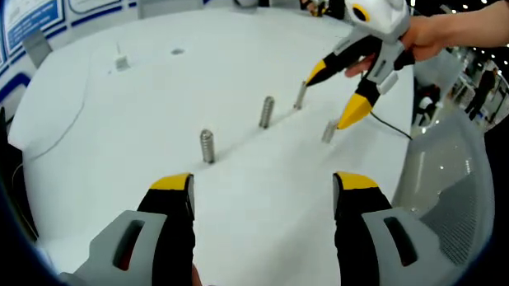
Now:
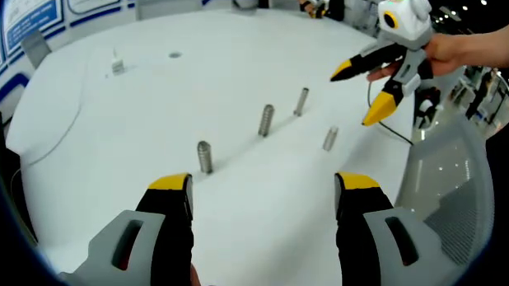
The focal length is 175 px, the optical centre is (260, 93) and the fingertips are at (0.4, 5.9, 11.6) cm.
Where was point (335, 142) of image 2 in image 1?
[334, 135]
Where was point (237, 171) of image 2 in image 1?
[239, 163]
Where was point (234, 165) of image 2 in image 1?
[236, 156]
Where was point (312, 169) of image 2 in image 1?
[312, 162]
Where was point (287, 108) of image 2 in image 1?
[287, 101]
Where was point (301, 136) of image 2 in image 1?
[300, 129]
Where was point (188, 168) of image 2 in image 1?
[190, 160]
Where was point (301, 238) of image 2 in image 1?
[300, 236]
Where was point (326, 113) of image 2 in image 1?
[325, 106]
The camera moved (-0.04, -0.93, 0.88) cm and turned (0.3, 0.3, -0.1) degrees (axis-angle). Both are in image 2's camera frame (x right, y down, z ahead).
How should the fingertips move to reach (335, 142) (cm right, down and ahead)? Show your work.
Match in image 1: (334, 135)
Lens distortion: small
Without the rotation = (334, 135) rotated by (-0.3, -0.3, 0.1) degrees = (333, 136)
Disparity in y = 136 − 142 = -6 px, too small to triangulate
Depth by eye ≈ 27.7 cm
Right of the camera ≈ 13.0 cm
Down from the camera ≈ 8.5 cm
From the fingertips = (right, down, depth) − fingertips = (13.0, 8.5, 27.7) − (0.4, 5.9, 11.6) = (12.6, 2.6, 16.1) cm
Between the fingers? no
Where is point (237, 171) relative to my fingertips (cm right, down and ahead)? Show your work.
Match in image 1: (239, 163)
Lens distortion: small
Without the rotation = (239, 163) rotated by (-0.3, -0.3, 0.1) degrees = (238, 164)
Disparity in y = 164 − 171 = -7 px, too small to triangulate
Depth by eye ≈ 21.4 cm
Right of the camera ≈ -3.0 cm
Down from the camera ≈ 10.2 cm
From the fingertips = (right, down, depth) − fingertips = (-3.0, 10.2, 21.4) − (0.4, 5.9, 11.6) = (-3.4, 4.3, 9.8) cm
Between the fingers? no
